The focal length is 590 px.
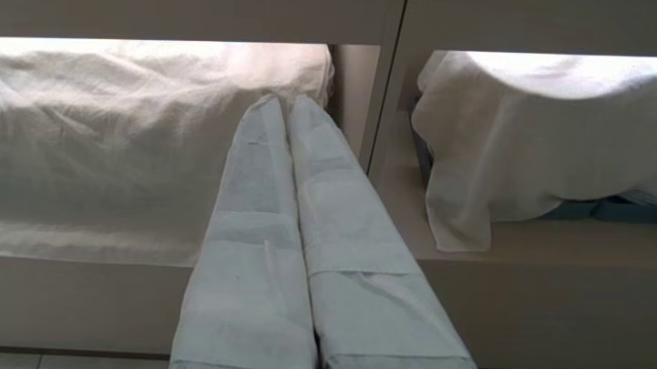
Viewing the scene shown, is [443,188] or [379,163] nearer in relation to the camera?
[379,163]

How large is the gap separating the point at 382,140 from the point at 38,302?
0.679 meters

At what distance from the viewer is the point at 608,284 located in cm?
102.7

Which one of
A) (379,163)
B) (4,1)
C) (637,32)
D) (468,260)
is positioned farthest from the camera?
(468,260)

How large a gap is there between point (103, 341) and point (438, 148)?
720 mm

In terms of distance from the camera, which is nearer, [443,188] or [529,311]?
[443,188]

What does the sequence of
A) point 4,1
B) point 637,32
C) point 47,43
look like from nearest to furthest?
point 4,1
point 637,32
point 47,43

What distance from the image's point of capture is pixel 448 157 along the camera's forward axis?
982mm

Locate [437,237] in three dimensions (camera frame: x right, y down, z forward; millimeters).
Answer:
(166, 81, 978)

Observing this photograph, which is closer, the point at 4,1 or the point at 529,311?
the point at 4,1

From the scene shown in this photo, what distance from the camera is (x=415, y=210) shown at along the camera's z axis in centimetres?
100.8

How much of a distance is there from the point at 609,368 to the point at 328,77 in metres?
0.827

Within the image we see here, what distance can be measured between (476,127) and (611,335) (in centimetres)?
50.6

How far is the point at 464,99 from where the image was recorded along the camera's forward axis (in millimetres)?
921

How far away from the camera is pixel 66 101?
0.839 meters

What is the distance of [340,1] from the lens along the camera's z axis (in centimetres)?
59.3

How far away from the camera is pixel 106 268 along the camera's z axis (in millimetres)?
915

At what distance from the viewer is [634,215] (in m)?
1.030

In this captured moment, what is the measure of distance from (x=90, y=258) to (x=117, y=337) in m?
0.278

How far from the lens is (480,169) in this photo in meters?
0.928

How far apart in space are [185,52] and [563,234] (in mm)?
658

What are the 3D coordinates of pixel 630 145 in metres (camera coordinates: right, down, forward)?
(0.421, -0.058, 0.915)

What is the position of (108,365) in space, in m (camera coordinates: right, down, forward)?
(-0.444, 0.368, 1.170)
